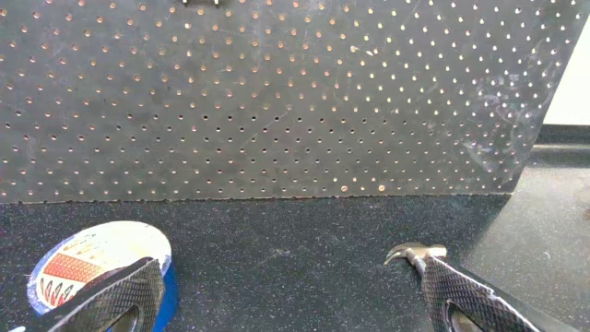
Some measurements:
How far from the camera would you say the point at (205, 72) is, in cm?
Approximately 30.4 cm.
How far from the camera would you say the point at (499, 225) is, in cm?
Approximately 36.6 cm.
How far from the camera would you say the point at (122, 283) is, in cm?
Approximately 7.7 cm.
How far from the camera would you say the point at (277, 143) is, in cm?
Approximately 34.6 cm.
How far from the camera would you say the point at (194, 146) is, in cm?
Approximately 33.5 cm.
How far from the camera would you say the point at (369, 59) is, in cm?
Approximately 31.8 cm.
